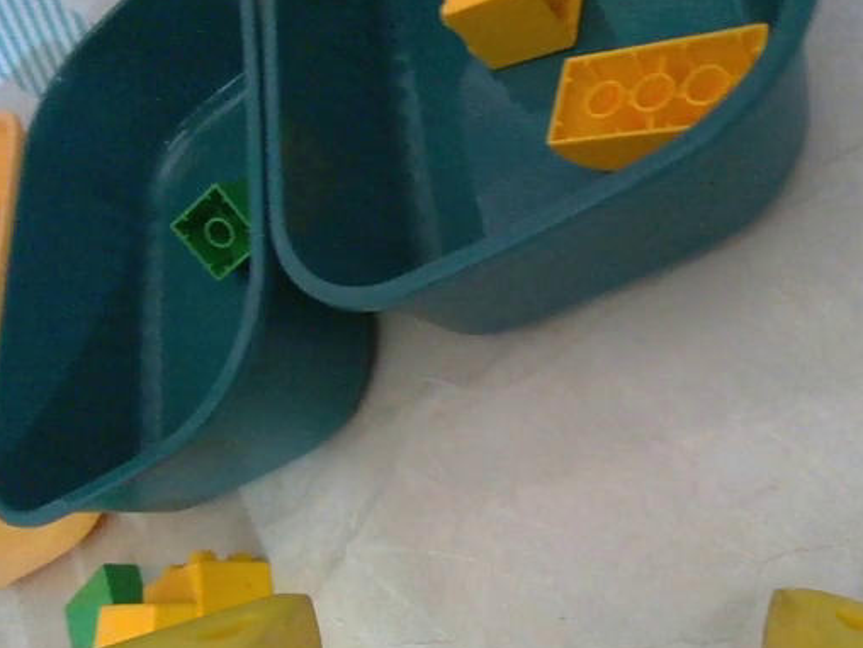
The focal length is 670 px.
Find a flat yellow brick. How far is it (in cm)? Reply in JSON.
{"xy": [656, 89], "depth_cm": 20.0}
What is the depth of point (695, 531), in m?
0.18
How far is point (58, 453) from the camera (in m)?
0.28
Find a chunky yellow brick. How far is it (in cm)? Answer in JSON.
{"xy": [512, 5], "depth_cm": 23.2}
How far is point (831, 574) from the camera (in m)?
0.16
